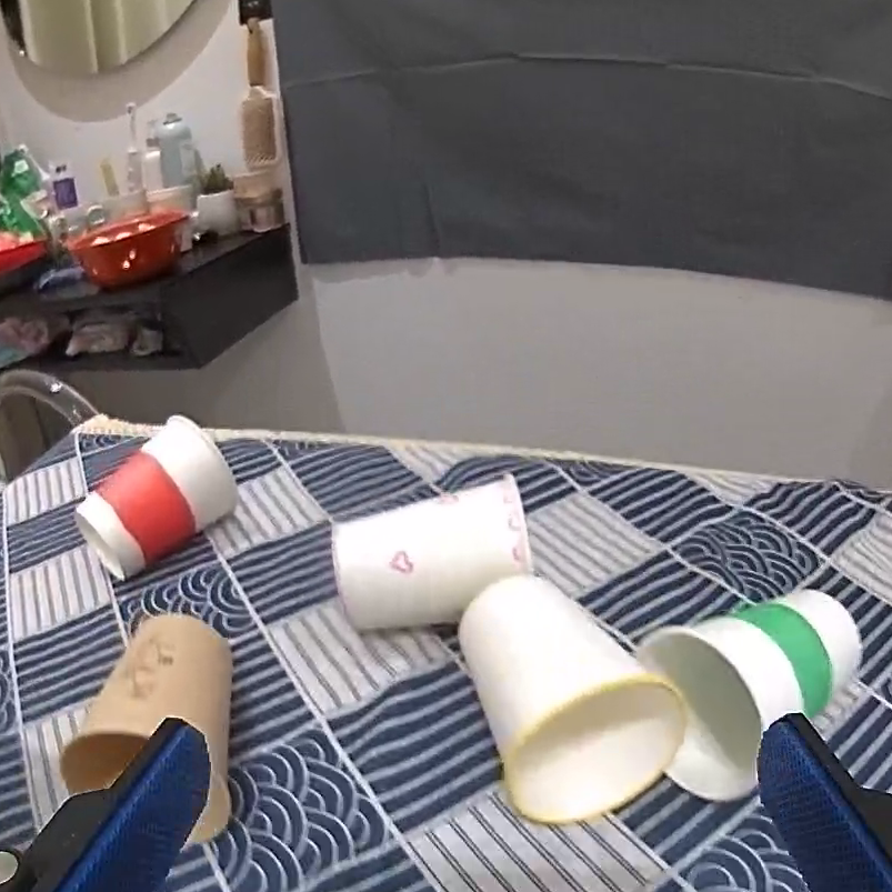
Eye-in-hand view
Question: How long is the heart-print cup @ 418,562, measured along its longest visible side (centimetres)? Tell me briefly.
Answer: My estimate is 9.1 centimeters.

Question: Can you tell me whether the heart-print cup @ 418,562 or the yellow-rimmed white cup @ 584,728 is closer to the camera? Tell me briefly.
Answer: The yellow-rimmed white cup is the nearer one.

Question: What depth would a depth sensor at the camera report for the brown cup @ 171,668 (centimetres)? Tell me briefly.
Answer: Depth: 25.5 centimeters.

